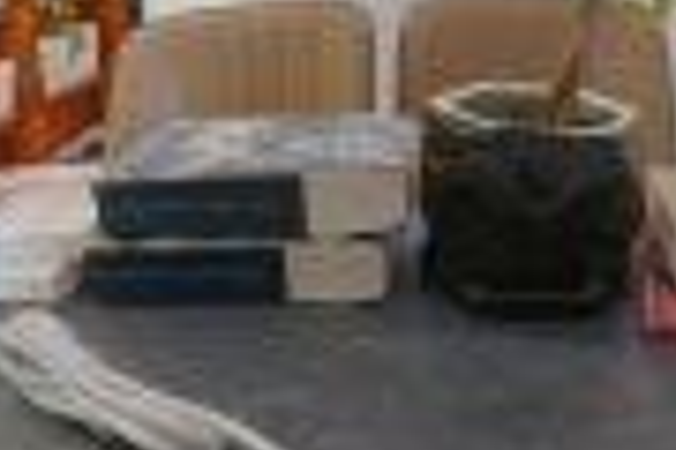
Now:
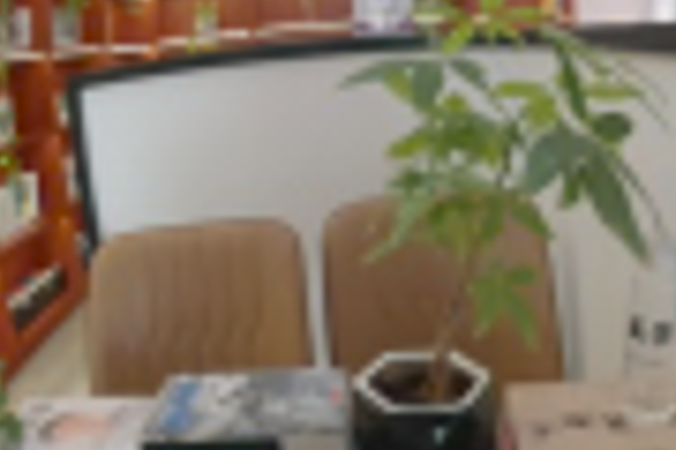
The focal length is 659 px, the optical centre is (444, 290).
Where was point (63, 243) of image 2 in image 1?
hidden
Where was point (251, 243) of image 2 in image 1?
[311, 27]
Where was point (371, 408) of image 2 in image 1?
[453, 127]
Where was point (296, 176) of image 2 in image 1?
out of view
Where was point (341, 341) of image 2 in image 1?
hidden
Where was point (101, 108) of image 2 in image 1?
out of view
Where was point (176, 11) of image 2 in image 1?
out of view
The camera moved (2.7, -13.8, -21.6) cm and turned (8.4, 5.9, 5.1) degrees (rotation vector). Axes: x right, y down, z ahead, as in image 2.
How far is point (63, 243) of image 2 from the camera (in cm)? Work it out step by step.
In image 1: hidden, so can't triangulate
Depth: about 316.5 cm
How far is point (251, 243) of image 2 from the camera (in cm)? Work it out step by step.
In image 1: (311, 27)
Lens distortion: too large to triangulate
Depth: about 107.2 cm
